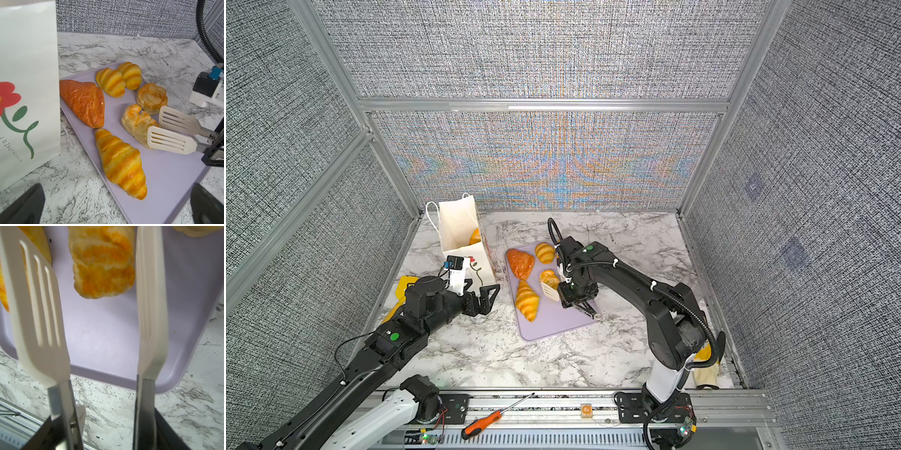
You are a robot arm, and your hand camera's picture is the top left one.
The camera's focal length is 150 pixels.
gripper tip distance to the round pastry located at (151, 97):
31.5 centimetres
